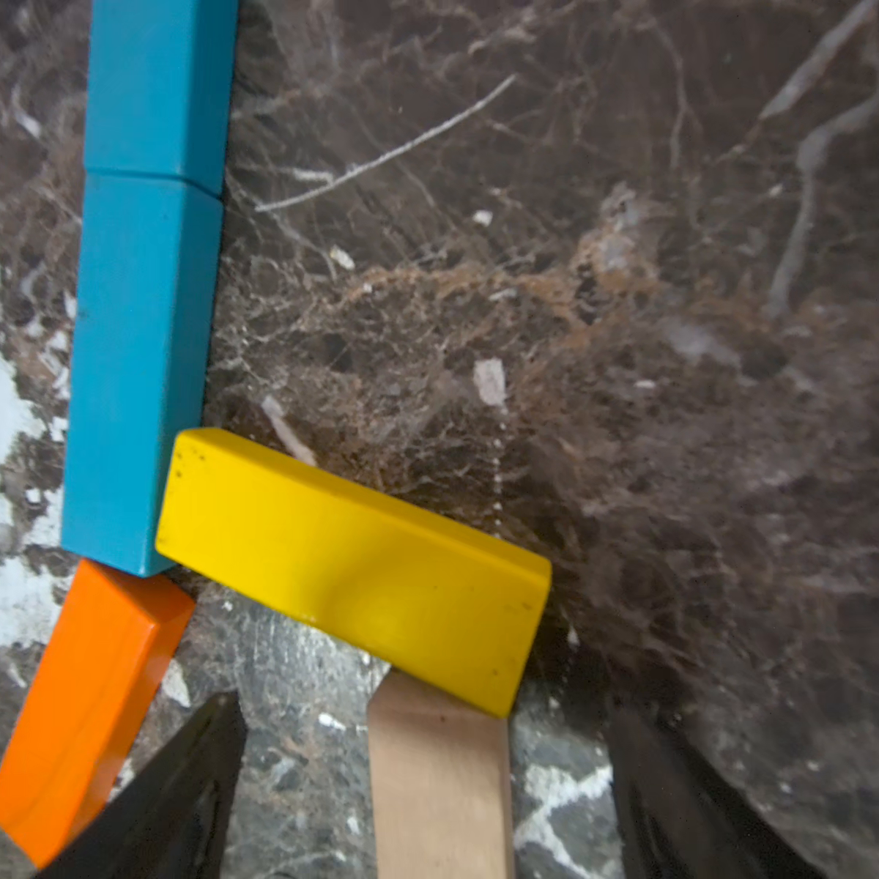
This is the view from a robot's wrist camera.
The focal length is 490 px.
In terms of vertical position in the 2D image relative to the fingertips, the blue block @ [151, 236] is further up.
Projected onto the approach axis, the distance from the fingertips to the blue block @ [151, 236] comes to 6 cm.
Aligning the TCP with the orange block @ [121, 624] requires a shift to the left.
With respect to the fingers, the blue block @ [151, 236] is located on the left.
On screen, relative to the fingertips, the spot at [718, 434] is higher.
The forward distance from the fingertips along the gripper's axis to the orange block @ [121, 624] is 3 cm.
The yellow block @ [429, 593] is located 2 cm from the end effector's fingertips.
